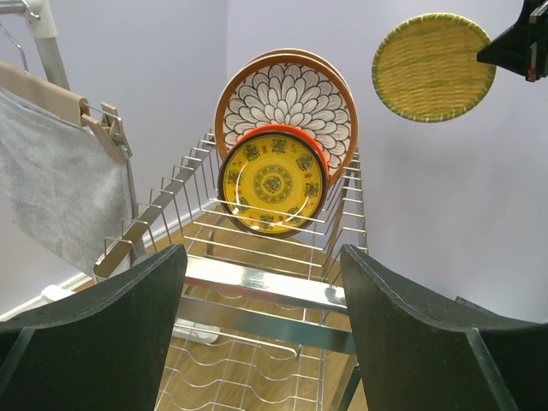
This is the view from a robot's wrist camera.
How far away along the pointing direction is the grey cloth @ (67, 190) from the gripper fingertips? Approx. 19.6 centimeters.
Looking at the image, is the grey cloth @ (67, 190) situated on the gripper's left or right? My answer: left.
